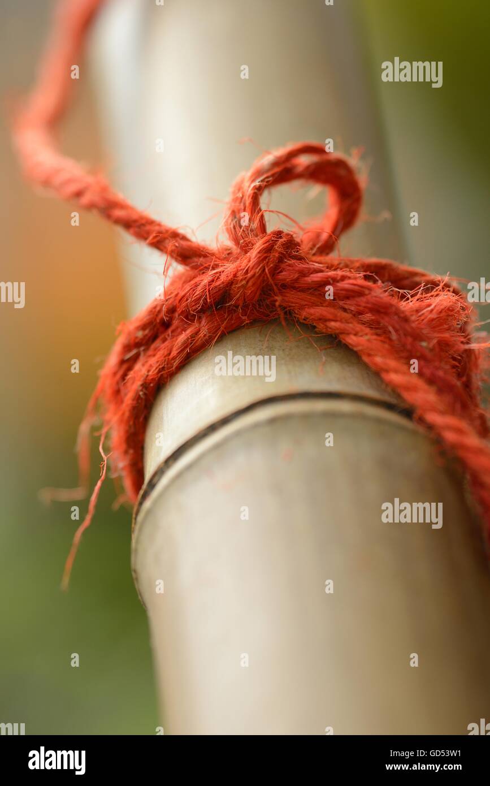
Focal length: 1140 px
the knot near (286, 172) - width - 0.026 m
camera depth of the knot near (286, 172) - 0.220 m
